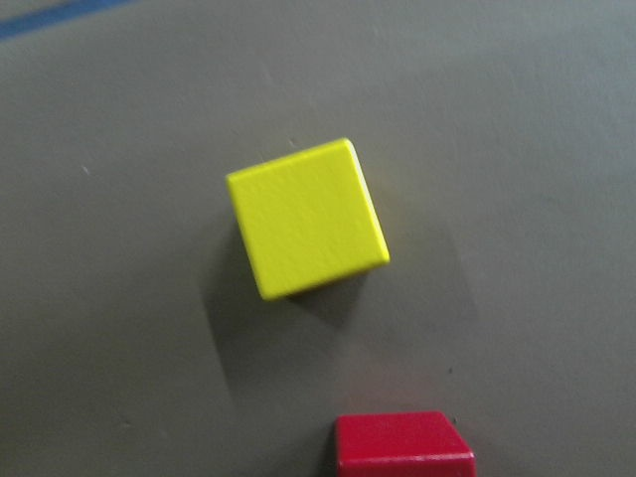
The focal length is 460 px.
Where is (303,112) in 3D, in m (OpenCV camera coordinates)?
(-0.007, -0.062, 0.222)

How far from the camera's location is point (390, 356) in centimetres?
21.5

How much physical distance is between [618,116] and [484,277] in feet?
0.332

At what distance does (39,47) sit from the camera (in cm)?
22.4

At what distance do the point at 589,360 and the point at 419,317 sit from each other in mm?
81

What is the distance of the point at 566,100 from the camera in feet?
0.724

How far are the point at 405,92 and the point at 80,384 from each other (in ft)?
0.677

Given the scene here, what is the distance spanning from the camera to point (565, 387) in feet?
0.702

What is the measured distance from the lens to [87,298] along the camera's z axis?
0.218 m

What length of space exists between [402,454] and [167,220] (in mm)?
144

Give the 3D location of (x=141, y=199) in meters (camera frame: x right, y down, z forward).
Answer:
(-0.084, -0.020, 0.220)

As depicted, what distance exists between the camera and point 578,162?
0.719 ft

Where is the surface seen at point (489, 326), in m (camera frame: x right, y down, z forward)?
(0.080, 0.040, 0.216)

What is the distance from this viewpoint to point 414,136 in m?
0.221

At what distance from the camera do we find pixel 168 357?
0.216 metres

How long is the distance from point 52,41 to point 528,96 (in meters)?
0.232

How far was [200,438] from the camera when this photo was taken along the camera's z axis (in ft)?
0.703

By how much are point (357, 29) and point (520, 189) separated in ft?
0.359
